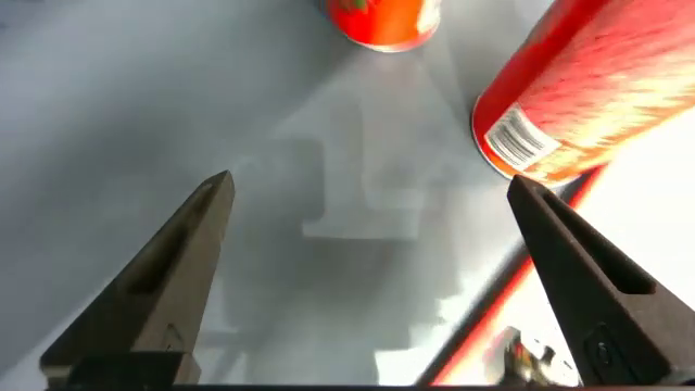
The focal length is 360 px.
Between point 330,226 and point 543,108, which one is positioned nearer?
point 543,108

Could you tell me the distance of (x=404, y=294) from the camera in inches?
6.82

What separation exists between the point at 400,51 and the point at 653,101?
13.1cm

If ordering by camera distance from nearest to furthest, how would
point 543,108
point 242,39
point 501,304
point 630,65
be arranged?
point 630,65
point 543,108
point 501,304
point 242,39

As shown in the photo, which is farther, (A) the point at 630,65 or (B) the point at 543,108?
(B) the point at 543,108

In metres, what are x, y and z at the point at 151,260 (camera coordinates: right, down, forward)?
(-0.047, 0.013, 0.085)

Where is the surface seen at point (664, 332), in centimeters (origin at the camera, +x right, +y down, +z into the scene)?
(6.3, 2.5, 7.0)

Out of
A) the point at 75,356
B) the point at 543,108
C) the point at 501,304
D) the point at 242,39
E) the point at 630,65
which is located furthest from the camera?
the point at 242,39

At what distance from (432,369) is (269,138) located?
14.3 cm

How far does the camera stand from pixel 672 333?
0.231ft

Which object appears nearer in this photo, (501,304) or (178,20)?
(501,304)

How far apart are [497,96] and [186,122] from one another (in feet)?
0.542

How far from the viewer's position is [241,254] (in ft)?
0.585

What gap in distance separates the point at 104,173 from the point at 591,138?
232 mm

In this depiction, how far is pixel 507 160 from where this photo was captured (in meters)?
0.180

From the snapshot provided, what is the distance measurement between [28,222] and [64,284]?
0.040 meters

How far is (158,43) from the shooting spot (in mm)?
213

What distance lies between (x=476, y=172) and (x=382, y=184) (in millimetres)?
51

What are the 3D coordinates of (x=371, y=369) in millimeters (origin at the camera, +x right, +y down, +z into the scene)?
(12, 76, 163)

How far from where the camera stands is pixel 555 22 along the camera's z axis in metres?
0.126

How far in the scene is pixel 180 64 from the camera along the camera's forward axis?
0.209m

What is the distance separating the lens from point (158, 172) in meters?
0.190

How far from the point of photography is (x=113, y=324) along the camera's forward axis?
7.0 cm
